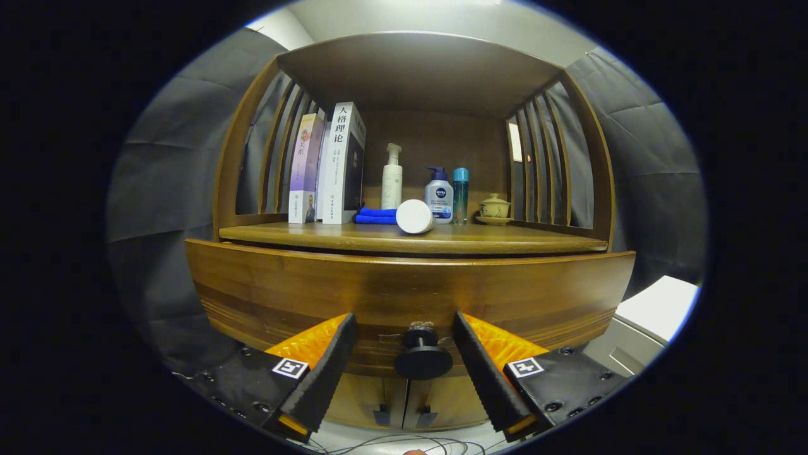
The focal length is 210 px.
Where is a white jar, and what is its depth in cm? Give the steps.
Location: (415, 216)
Opposite edges: (398, 225), (429, 209)
Span in the image = √((429 - 398)² + (225 - 209)²) = 35 px
Physical span ≈ 3.7 cm
Distance from the camera = focal length × physical span / span in the image = 210 × 3.7 / 35 = 22.2 cm
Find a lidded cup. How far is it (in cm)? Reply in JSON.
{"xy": [494, 207], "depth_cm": 44.5}
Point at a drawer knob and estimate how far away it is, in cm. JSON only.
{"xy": [423, 356], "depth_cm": 10.9}
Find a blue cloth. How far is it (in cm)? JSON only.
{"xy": [376, 218], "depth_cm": 36.8}
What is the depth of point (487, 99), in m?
0.397
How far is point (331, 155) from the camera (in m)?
0.318
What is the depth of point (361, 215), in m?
0.367
